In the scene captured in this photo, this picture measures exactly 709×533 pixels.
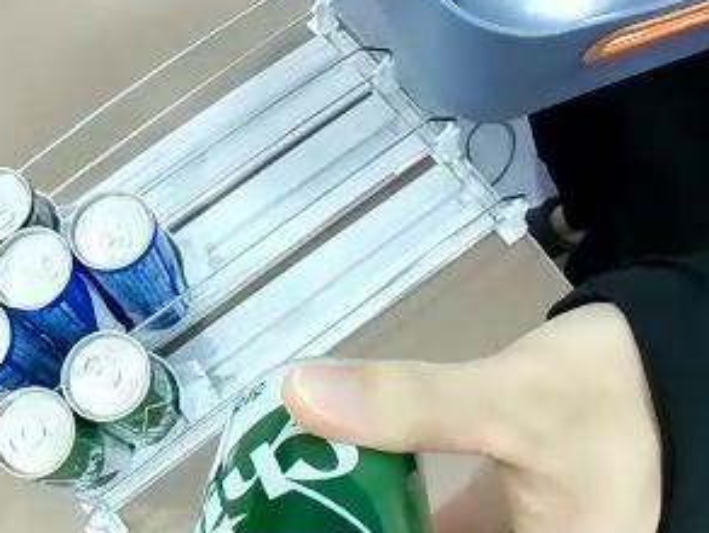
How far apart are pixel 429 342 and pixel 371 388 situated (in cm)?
41.2

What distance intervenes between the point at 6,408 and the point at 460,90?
0.984 feet

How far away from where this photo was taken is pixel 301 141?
66.7cm

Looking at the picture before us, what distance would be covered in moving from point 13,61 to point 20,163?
10.4 cm

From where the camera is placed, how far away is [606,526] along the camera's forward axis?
0.234 metres

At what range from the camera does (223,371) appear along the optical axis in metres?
0.607

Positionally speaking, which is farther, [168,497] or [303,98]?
[303,98]

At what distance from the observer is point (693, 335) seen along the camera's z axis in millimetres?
252

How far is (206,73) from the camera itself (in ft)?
2.277

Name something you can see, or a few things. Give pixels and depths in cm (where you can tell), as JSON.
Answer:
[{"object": "dispenser", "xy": [286, 141], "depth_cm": 66.8}, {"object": "blue bin", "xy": [613, 8]}]

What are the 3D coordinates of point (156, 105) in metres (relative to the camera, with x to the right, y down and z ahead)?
(-0.158, -0.133, 0.685)

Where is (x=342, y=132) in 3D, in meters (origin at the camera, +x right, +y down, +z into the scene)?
(-0.009, -0.104, 0.670)

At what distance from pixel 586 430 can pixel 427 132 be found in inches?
18.01

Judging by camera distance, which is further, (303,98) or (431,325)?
(303,98)

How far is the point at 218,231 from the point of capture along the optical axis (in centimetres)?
64.3

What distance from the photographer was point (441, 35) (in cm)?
35.7

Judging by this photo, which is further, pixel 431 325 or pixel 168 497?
pixel 431 325

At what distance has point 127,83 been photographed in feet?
2.275
